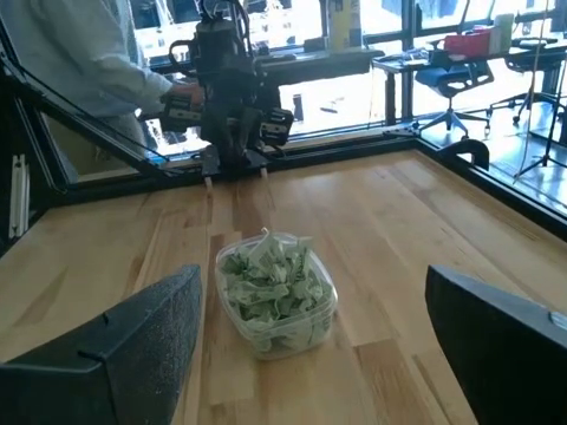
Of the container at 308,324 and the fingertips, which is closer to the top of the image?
the fingertips
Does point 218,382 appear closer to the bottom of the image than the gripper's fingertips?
yes
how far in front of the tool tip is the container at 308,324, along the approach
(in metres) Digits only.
0.167
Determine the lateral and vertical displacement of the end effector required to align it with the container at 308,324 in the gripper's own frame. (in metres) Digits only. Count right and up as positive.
0.010, -0.140
